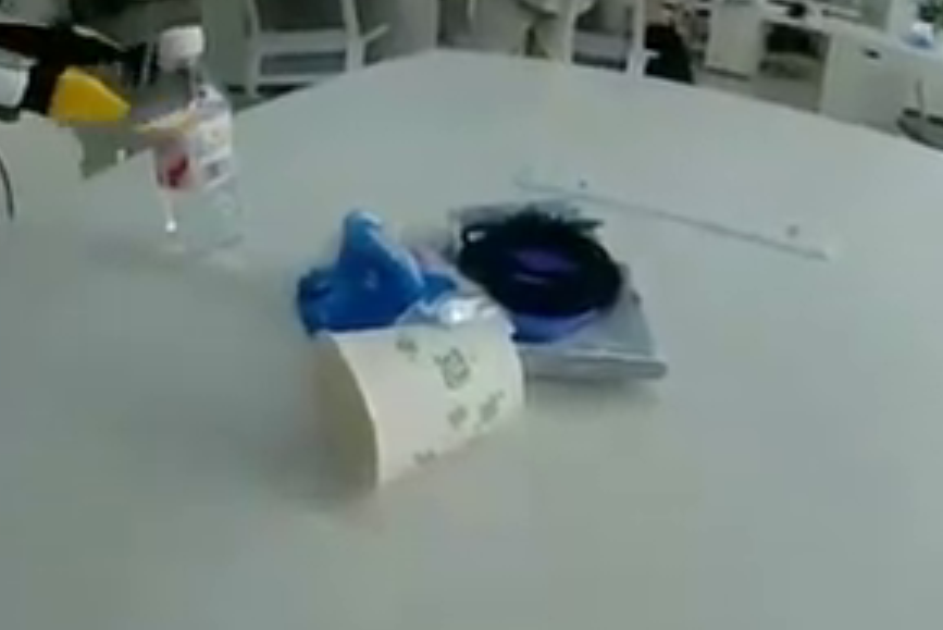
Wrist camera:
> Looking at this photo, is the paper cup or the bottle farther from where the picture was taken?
The bottle sits farther back.
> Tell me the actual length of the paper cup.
Around 91 mm, longest side.
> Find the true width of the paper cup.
Around 59 mm across.
